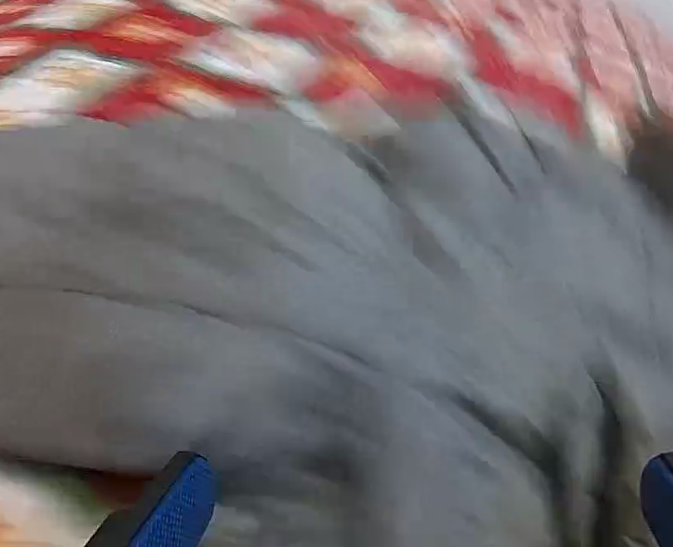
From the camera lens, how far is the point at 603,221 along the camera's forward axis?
208 mm

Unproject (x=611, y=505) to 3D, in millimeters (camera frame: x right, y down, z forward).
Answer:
(74, 65, 116)

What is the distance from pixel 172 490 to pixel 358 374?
59 mm

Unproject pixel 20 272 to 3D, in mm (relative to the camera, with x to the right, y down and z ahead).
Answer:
(-104, -2, 144)

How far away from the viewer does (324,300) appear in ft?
0.489

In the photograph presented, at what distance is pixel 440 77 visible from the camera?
338mm

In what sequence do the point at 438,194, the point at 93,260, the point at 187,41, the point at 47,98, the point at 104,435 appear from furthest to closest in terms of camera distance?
the point at 187,41
the point at 47,98
the point at 438,194
the point at 93,260
the point at 104,435

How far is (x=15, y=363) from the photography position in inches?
4.89

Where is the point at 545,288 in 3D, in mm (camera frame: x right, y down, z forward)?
(74, 5, 172)

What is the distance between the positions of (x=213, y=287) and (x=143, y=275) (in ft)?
0.074

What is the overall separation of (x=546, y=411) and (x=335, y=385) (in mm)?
63

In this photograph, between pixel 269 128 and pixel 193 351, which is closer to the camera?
pixel 193 351

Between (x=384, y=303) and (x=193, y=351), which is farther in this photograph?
(x=384, y=303)

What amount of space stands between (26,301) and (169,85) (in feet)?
0.641

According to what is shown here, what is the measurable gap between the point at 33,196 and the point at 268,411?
5.08 inches

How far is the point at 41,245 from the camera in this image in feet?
0.502

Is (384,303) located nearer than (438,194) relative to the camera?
Yes

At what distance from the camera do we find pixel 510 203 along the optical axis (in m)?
0.201

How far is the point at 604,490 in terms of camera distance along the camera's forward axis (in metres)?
0.119

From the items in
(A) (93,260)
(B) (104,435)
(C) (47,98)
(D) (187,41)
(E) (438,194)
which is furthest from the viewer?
(D) (187,41)

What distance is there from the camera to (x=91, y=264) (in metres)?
0.147

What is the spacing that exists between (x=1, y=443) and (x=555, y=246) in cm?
20.4

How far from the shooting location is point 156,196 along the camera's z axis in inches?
6.78
